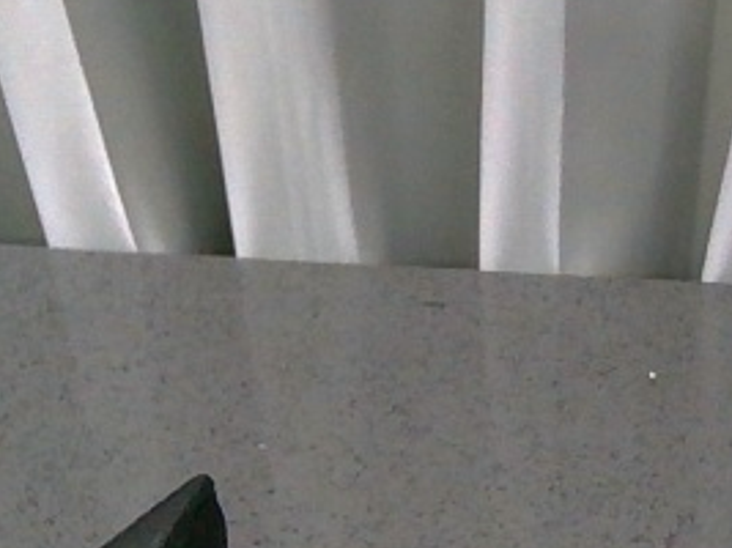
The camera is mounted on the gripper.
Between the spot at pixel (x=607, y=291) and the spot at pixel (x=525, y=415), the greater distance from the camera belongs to the spot at pixel (x=607, y=291).
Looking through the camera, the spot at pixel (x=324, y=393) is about 578 mm away.
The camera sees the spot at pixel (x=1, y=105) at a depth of 707 mm.
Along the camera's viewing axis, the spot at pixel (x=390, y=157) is 660 mm out.
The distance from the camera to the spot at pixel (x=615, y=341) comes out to 600 mm.
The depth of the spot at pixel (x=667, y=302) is 629 mm.
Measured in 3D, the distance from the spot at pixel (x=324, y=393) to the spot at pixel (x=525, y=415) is 105 mm.
